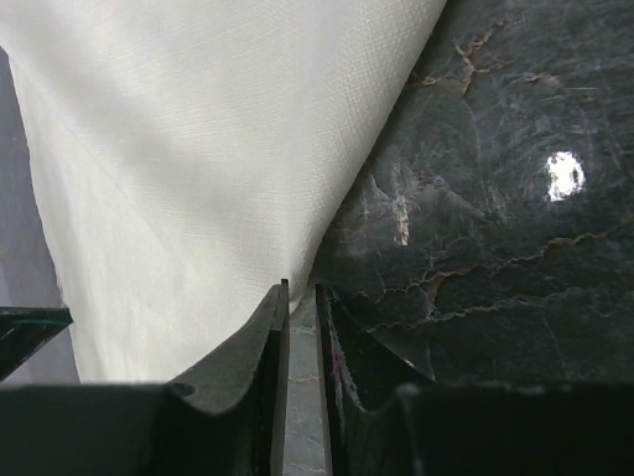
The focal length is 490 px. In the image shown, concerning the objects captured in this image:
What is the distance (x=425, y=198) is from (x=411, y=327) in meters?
0.036

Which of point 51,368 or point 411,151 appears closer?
point 411,151

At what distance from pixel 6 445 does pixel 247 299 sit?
0.498 feet

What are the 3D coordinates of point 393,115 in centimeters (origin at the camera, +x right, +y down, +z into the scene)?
(1.9, -3.0, 12.0)

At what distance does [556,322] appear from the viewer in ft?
0.335

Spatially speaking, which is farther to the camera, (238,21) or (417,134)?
(238,21)

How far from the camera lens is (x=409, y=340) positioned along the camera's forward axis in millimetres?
133

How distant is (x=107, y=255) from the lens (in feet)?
0.950

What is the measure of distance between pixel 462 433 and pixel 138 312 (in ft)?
0.871

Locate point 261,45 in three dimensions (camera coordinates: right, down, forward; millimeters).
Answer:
(-16, -58, 143)

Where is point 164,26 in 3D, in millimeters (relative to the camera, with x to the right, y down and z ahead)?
(-57, -79, 178)

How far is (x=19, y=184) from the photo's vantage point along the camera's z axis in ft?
1.389

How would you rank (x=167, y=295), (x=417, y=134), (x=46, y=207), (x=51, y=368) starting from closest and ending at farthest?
1. (x=417, y=134)
2. (x=167, y=295)
3. (x=46, y=207)
4. (x=51, y=368)

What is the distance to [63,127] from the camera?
29.5 centimetres

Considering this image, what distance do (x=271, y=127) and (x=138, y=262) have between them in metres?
0.141

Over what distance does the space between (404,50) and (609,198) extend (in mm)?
53

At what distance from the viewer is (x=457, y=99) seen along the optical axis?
106mm

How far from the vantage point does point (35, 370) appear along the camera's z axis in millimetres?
560

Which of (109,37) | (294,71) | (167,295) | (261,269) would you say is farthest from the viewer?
(167,295)

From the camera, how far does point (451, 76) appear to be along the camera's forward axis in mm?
106

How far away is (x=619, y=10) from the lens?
8.1 cm

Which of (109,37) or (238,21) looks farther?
(109,37)

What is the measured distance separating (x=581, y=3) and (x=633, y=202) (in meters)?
0.037
